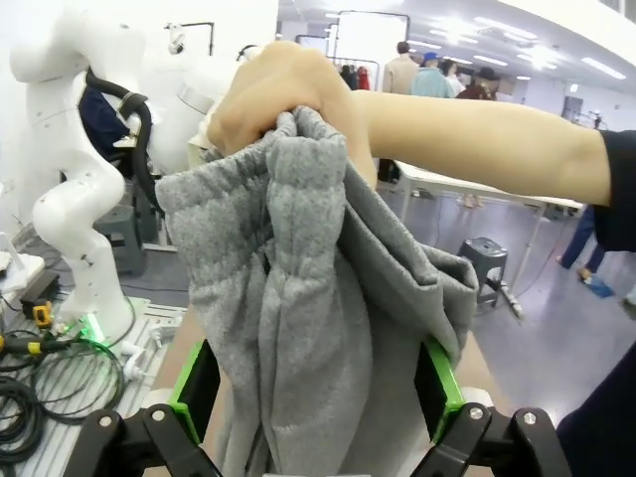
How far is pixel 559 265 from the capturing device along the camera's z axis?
2.857 m

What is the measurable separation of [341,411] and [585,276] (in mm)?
3425

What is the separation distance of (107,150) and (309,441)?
8.903ft

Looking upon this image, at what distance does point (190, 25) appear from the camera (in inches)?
83.63

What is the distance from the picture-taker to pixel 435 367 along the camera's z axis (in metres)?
0.114

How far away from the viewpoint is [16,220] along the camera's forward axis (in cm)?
235.7

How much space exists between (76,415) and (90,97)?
2.222 metres

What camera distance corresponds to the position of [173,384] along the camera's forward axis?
20.64 inches

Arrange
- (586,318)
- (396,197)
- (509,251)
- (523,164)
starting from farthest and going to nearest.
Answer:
(396,197) → (509,251) → (586,318) → (523,164)

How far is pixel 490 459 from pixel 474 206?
14.368 ft

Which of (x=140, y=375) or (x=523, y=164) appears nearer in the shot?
(x=523, y=164)

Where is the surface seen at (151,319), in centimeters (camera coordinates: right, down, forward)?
(-42.7, 18.7, 84.4)

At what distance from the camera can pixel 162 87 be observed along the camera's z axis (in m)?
2.298

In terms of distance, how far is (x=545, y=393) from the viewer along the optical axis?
5.164 ft

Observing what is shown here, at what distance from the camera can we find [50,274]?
2.822ft

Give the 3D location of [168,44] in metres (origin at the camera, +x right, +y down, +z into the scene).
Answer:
(-1.088, -1.468, 2.175)

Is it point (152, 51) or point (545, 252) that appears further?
point (545, 252)

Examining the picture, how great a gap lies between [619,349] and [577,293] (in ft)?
2.325

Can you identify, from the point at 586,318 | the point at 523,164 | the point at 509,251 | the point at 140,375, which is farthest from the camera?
the point at 509,251

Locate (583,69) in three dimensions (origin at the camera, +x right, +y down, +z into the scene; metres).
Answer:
(4.551, -3.043, 4.423)

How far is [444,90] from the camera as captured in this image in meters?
3.566

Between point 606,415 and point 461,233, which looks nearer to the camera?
point 606,415

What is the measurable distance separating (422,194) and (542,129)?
13.475 ft
